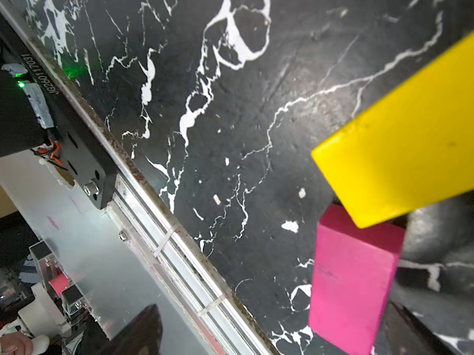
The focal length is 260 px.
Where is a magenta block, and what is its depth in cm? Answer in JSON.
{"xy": [356, 255], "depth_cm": 9.2}
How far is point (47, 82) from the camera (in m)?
0.22
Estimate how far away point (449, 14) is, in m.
0.07
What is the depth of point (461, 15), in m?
0.06
